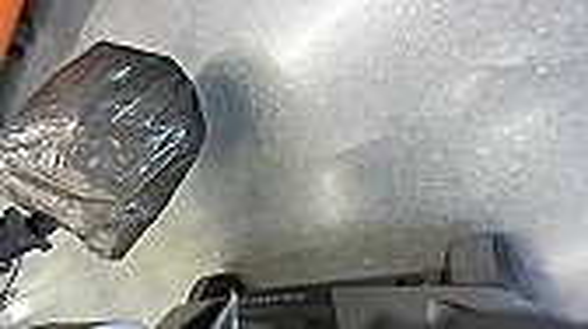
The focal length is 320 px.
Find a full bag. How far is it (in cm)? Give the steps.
Position in the image: (113, 141)
Edge pixels: (50, 218), (156, 57)
Size in the image = sqrt((156 - 50)^2 + (218 - 57)^2) = 193 px
True size ≈ 30.7 cm
Distance = focal length * true size / size in the image = 320 * 30.7 / 193 = 50.9 cm
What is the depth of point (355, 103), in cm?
53.6
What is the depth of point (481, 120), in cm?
44.6
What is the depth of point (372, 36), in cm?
49.7
